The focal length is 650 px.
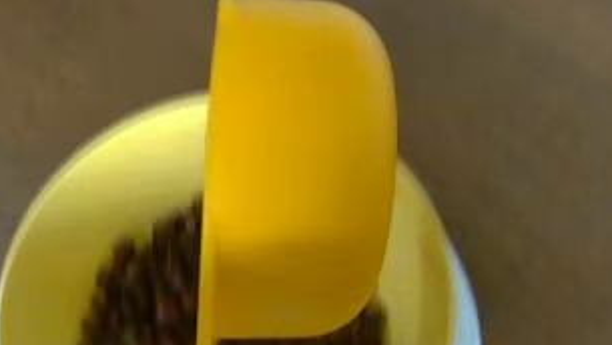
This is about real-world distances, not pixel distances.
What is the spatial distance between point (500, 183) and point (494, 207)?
1.2cm

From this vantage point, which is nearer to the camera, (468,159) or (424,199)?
(424,199)

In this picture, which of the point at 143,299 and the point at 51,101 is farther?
the point at 51,101

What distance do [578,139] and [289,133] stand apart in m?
0.207

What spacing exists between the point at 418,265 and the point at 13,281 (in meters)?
0.110

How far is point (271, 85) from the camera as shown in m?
0.111

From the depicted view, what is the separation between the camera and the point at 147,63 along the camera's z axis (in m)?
0.318

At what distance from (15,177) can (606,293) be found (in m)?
0.248

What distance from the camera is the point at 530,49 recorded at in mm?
309

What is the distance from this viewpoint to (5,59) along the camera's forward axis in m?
0.325

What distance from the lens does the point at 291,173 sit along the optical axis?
11.0 centimetres

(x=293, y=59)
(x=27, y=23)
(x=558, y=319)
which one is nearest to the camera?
(x=293, y=59)

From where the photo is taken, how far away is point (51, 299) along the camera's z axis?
182 millimetres

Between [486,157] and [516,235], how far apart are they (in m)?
0.036

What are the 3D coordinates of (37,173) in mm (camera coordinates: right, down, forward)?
(-124, 0, 287)

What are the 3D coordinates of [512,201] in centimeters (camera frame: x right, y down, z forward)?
(8.0, 1.2, 27.0)

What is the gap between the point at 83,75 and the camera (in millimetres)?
316

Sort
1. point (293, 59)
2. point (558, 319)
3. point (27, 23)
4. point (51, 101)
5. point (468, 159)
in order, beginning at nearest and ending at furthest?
point (293, 59) < point (558, 319) < point (468, 159) < point (51, 101) < point (27, 23)

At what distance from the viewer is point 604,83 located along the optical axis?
0.297 m

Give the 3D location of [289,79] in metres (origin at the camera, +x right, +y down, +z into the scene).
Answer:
(-0.003, -0.016, 0.113)

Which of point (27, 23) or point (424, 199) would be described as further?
point (27, 23)

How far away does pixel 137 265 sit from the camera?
0.669 ft

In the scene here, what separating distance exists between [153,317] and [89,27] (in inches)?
7.65
